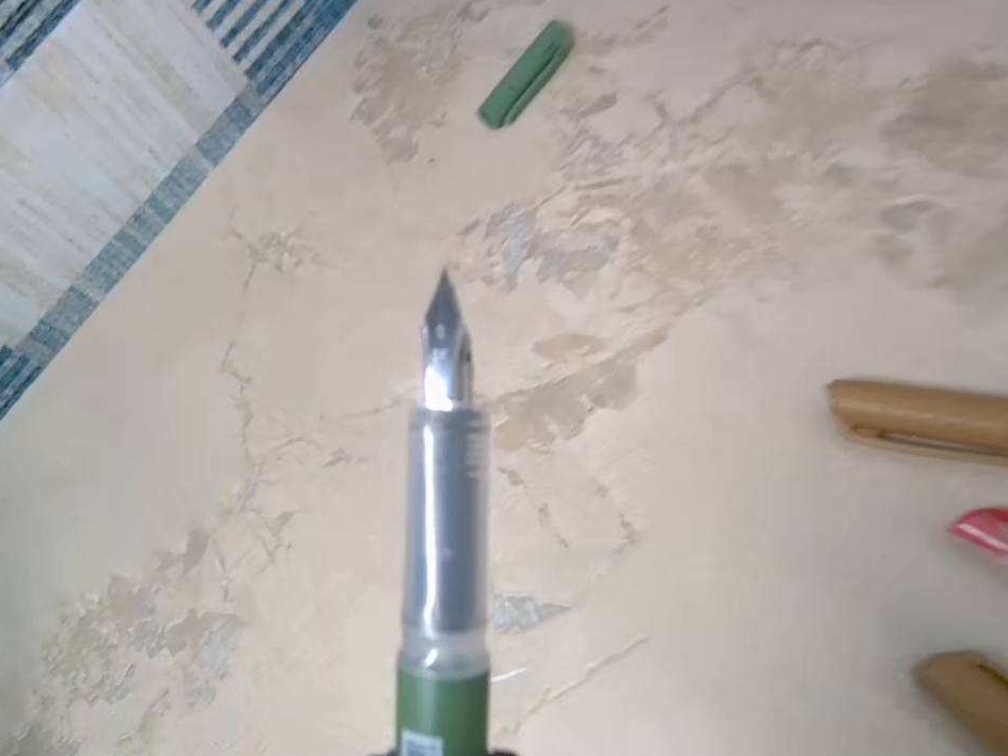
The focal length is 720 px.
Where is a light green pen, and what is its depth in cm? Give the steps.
Position in the image: (445, 664)
Edge pixels: (398, 658), (488, 660)
Size in pixels = √((488 − 398)² + (660 − 658)²) = 90 px
True size ≈ 1.1 cm
Distance from the camera = focal length × true size / size in pixels = 720 × 1.1 / 90 = 8.8 cm
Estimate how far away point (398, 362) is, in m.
0.322
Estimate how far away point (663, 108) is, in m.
0.311
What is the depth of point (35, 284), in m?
0.521
